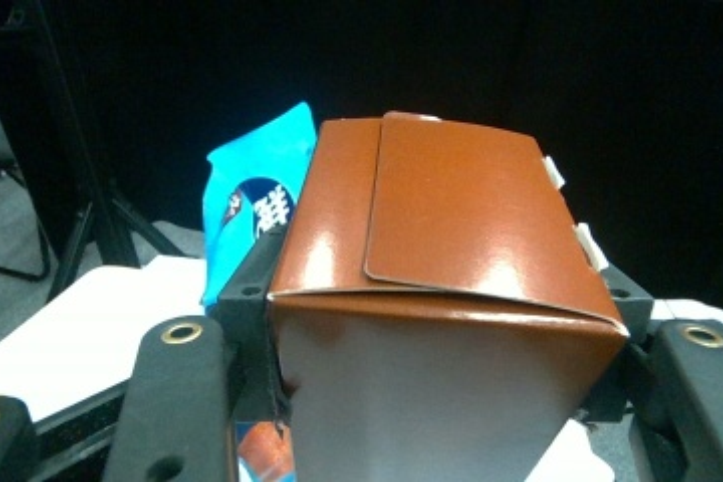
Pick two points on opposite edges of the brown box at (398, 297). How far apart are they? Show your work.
True size ≈ 5.5 cm
Endpoints: (269, 299), (609, 295)
Size in pixels = sqrt((609 - 269)^2 + (299 - 295)^2) = 340 px
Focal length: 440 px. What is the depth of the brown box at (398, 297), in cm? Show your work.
Depth = focal length * true size / size in pixels = 440 * 5.5 / 340 = 7.1 cm
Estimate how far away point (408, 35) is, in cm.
97.6
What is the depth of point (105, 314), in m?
0.482
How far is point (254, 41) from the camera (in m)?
1.080
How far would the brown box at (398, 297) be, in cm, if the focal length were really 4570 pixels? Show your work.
Depth = focal length * true size / size in pixels = 4570 * 5.5 / 340 = 73.9 cm
